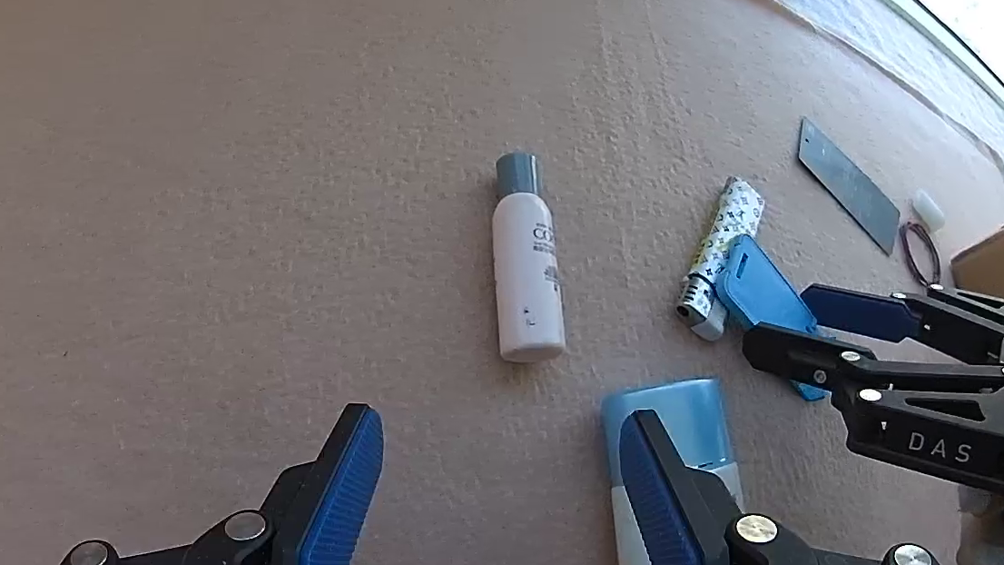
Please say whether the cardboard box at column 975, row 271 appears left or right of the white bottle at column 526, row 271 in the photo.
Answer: Right
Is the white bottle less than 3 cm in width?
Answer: Yes
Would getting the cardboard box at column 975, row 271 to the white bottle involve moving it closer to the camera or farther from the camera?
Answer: Closer
